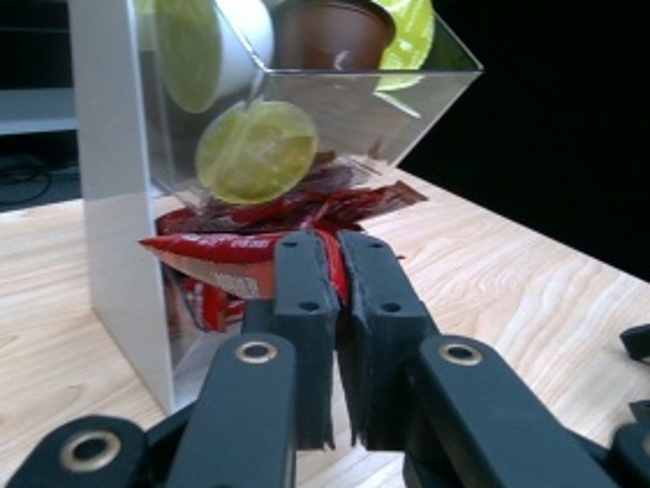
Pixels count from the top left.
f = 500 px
The camera's distance to the dispenser seen at (123, 197) comes out to 10.0 inches.
Comparing point (49, 21) and point (146, 343), the smaller distance from the camera belongs to point (146, 343).
Along the camera's viewing axis, point (220, 151) is 8.0 inches out.
Out of point (584, 260) and point (232, 389), the one further from the camera is point (584, 260).
Measured point to point, point (82, 350) and the dispenser seen at (123, 197) are 4.7 inches apart.
Point (33, 158) lies at a distance from point (232, 389) of about 92.4 inches.
The segment joining point (49, 21) and point (220, 151) has a length of 76.0 inches.
